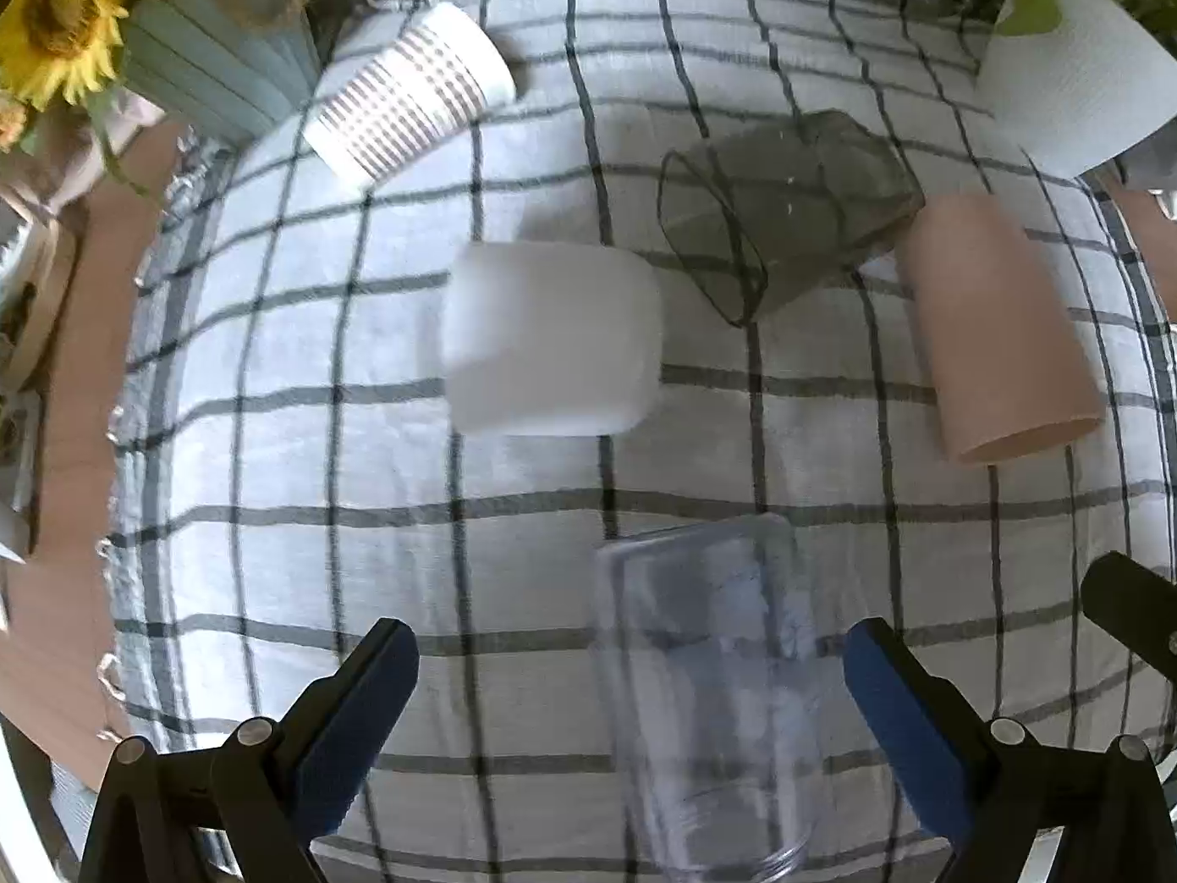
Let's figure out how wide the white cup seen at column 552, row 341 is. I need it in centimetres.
6.6cm
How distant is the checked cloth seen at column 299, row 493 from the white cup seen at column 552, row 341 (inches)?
5.6in
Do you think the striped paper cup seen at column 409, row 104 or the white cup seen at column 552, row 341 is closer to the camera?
the white cup
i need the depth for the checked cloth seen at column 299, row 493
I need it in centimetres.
19.8cm
